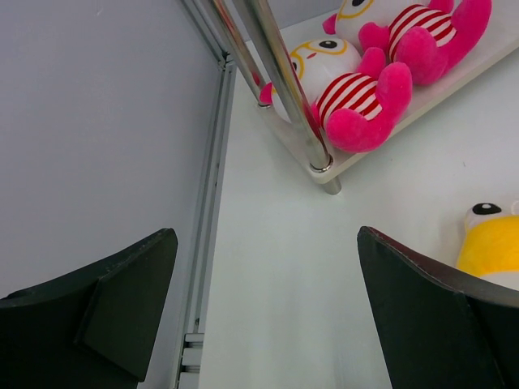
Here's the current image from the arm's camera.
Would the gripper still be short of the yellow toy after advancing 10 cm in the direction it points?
No
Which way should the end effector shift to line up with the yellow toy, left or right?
Right
